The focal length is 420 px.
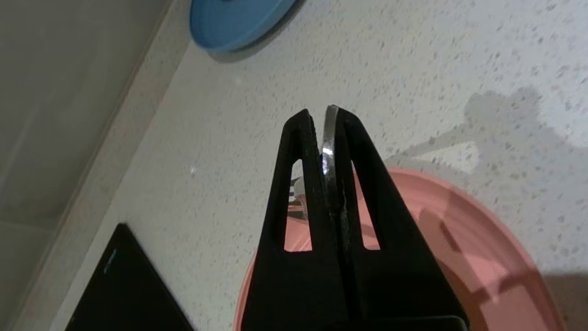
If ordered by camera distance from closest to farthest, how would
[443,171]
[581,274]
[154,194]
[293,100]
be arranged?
[581,274] → [443,171] → [293,100] → [154,194]

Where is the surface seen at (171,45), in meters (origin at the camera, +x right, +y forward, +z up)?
(-0.152, 0.508, 0.148)

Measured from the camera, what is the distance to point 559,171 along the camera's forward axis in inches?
8.25

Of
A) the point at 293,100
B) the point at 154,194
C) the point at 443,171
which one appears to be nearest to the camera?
the point at 443,171

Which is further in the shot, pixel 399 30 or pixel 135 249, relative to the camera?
pixel 135 249

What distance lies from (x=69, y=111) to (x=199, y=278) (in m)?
0.268

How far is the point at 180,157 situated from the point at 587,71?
1.190 ft

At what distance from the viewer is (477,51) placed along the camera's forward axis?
10.13 inches

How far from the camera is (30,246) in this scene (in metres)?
0.514

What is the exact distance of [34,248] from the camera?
519 mm

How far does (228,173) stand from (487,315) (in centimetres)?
24.6

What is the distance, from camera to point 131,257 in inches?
17.88

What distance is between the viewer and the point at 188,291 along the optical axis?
1.238 feet

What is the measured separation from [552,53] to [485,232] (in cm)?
10.6

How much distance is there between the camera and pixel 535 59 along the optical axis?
0.233m

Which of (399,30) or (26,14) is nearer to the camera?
(399,30)

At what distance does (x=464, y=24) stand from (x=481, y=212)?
0.420 feet

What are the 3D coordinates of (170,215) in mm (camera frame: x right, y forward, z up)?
(-128, 431, -51)

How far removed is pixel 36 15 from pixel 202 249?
305 millimetres

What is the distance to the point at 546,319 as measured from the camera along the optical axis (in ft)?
0.596

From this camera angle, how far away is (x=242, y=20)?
430 mm

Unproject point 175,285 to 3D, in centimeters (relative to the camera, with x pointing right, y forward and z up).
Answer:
(-11.2, 39.5, -11.1)
